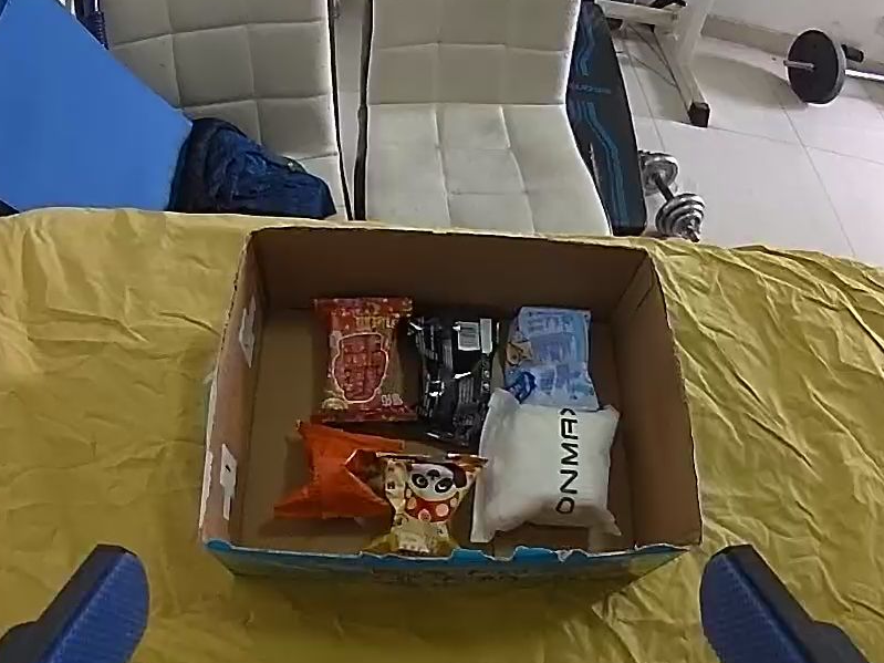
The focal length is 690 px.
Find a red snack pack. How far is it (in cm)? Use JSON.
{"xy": [363, 375], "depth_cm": 55.9}
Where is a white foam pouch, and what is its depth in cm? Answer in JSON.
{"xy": [548, 461], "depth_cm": 50.2}
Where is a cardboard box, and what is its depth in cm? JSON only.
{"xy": [271, 351], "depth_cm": 59.6}
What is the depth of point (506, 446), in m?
0.518
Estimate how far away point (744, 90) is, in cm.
213.8
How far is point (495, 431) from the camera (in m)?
0.537
